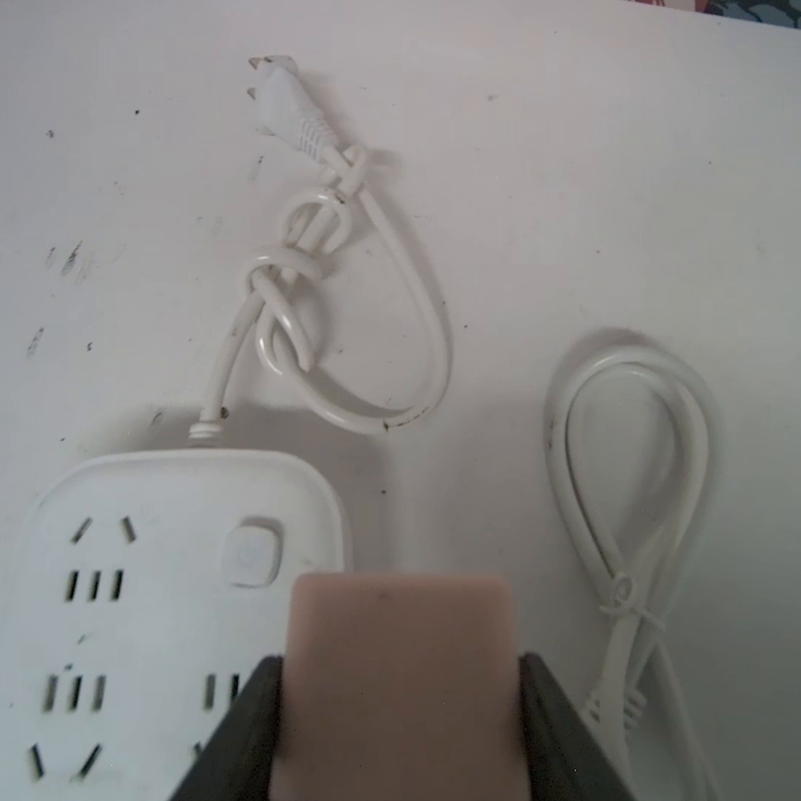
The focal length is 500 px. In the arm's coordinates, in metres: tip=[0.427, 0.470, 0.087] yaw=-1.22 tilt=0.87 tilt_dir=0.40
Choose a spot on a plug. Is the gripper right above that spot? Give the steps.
Plug: pixel (291, 118)
Where the gripper would land: (395, 679)
Gap right in the image ~ -0.047 m
Gap up in the image ~ 0.194 m
Image right, in the arm's axes = (cos(yaw), sin(yaw)) = (cos(-1.22), sin(-1.22)) = (0.344, -0.939)
Image up, in the arm's axes = (-sin(yaw), cos(yaw)) = (0.939, 0.344)
Move = gap right * image right + gap up * image up = -0.047 * (0.344, -0.939) + 0.194 * (0.939, 0.344) = (0.166, 0.111) m
Goal = tip + move = (0.427, 0.470) + (0.166, 0.111) = (0.593, 0.581) m
Distance to move = sqrt(0.166**2 + 0.111**2) = 0.200 m
Lined up (within 0.02 m)? 0.200 >= 0.02, so no
